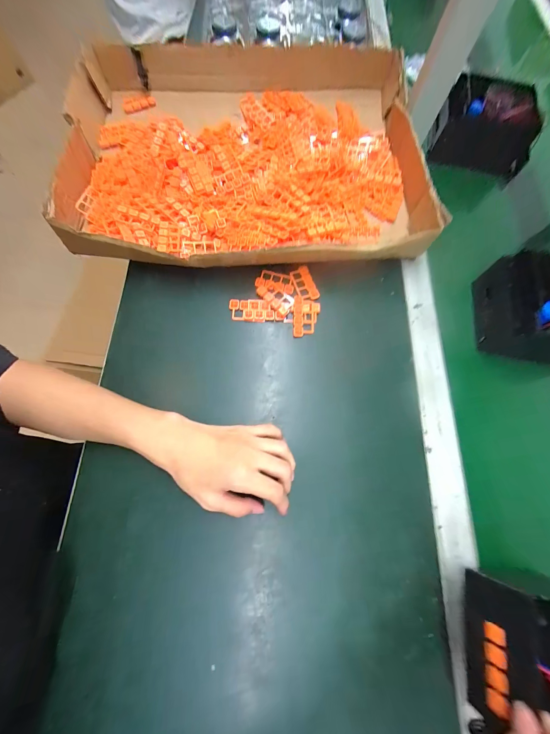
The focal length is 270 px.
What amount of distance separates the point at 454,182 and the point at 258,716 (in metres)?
0.892

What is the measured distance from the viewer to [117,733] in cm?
32.2

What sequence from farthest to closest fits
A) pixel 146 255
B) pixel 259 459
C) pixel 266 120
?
1. pixel 266 120
2. pixel 146 255
3. pixel 259 459

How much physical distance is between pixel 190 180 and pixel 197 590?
24.71 inches

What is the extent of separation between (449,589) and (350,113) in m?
0.697

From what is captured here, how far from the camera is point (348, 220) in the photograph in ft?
1.337

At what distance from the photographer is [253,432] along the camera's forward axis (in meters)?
0.295

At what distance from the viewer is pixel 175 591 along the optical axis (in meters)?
0.418

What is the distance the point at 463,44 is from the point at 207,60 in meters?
0.362

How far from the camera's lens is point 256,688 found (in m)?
0.347

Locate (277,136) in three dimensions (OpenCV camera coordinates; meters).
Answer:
(0.004, -0.392, 0.454)

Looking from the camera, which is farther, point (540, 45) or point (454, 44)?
point (540, 45)

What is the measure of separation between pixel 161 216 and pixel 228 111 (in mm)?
301

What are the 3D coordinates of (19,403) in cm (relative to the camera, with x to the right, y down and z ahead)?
(-25.7, 3.7, 26.9)

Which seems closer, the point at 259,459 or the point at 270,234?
the point at 259,459

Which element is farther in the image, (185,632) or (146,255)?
(185,632)

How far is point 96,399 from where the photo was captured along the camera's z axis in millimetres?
281

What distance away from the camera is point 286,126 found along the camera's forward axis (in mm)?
454

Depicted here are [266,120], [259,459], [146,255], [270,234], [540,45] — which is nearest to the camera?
[259,459]

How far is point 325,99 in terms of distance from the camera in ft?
1.615

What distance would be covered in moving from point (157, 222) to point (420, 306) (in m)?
0.388

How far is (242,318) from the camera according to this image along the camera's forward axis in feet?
1.180

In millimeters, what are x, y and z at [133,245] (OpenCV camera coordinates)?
(-166, -143, 313)
